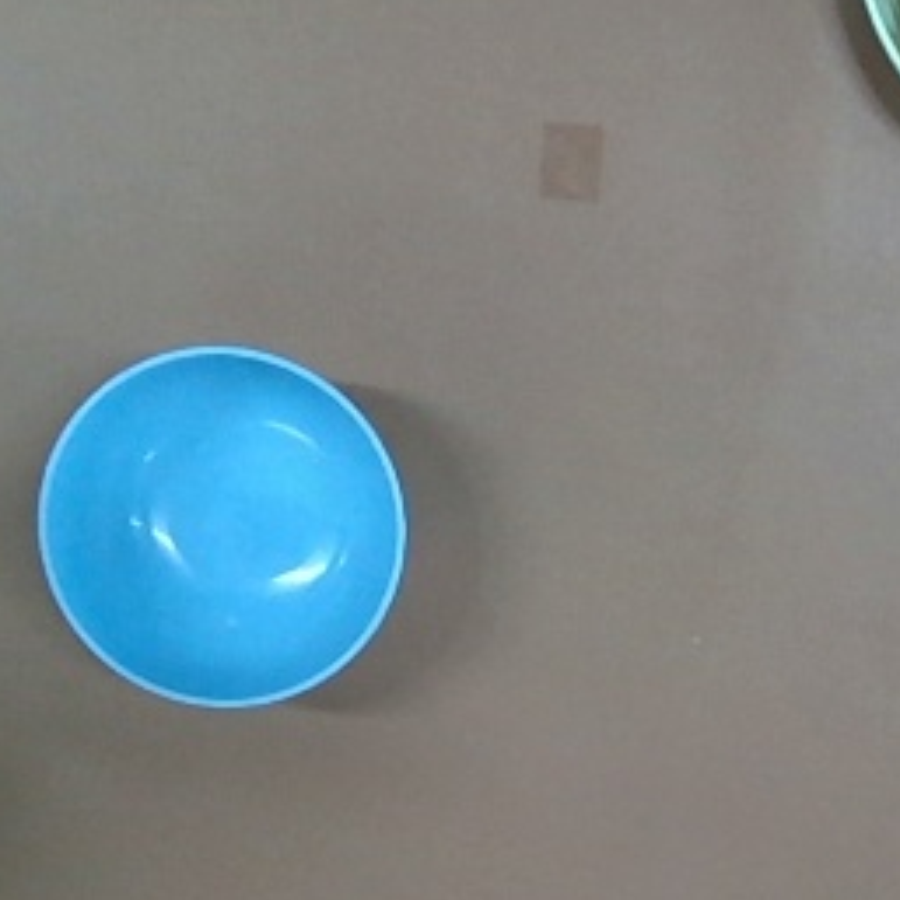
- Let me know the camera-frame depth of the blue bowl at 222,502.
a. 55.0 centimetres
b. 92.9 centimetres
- a
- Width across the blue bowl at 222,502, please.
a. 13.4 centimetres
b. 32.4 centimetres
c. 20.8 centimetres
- a
